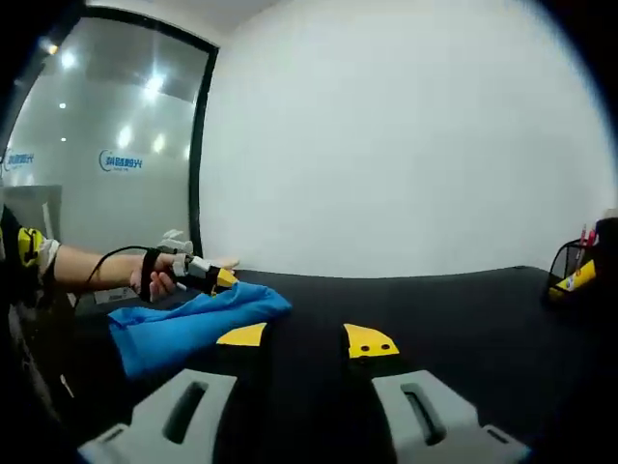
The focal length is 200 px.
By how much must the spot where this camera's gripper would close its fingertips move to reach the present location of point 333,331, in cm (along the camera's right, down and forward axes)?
(2.7, 9.3, 15.0)

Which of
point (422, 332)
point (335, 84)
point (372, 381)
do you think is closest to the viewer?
point (372, 381)

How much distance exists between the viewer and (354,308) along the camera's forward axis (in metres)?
0.355

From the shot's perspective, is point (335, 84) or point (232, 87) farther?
point (232, 87)

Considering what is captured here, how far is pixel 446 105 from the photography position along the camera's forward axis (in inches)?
16.20

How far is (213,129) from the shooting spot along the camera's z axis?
0.906 meters

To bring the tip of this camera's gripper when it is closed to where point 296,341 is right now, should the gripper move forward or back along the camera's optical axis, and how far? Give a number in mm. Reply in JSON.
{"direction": "forward", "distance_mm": 126}

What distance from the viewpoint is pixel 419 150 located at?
18.77 inches

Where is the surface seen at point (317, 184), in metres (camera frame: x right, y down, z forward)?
(0.029, -0.153, 0.640)

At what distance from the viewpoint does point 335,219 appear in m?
0.620

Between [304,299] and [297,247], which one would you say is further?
[297,247]

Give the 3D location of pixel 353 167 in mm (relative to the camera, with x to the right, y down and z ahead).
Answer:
(136, -192, 577)

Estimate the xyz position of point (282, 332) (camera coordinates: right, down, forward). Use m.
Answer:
(-0.040, 0.155, 0.286)

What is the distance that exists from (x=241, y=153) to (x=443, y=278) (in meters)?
0.870

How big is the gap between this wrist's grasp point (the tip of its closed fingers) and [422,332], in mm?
197

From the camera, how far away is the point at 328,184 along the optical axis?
62.1cm

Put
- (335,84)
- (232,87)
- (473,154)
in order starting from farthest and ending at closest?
1. (232,87)
2. (335,84)
3. (473,154)

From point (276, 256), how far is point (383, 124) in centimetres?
58.0

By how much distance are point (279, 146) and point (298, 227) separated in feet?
1.024

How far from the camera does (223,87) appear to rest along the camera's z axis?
876mm

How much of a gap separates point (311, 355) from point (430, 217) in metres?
0.460

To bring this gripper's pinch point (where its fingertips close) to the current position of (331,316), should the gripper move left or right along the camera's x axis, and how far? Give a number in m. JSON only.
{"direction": "right", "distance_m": 0.030}

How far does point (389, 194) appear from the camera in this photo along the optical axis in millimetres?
533

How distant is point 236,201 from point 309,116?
1.505ft

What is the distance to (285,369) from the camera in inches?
7.42

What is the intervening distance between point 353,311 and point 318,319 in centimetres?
6.7
